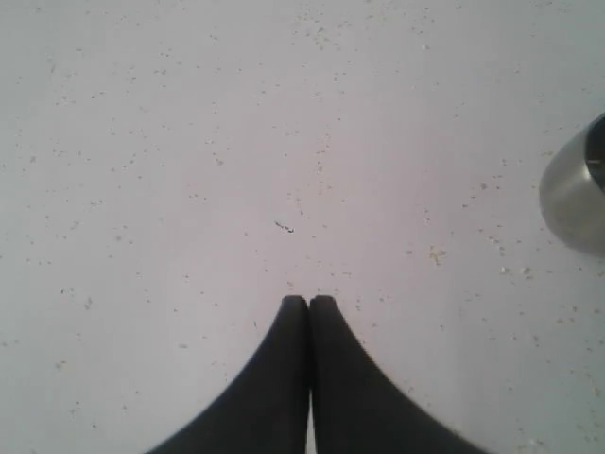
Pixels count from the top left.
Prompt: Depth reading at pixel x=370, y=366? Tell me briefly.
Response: That's 8.4 cm.

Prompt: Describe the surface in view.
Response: A pale surface scattered with small specks

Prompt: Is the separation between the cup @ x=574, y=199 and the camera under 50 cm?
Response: Yep.

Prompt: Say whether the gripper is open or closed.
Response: The gripper looks closed, with its two dark fingers together.

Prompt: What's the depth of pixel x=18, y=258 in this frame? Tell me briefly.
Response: Roughly 35.3 cm.

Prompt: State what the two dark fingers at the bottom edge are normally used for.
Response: Gripping and picking up objects

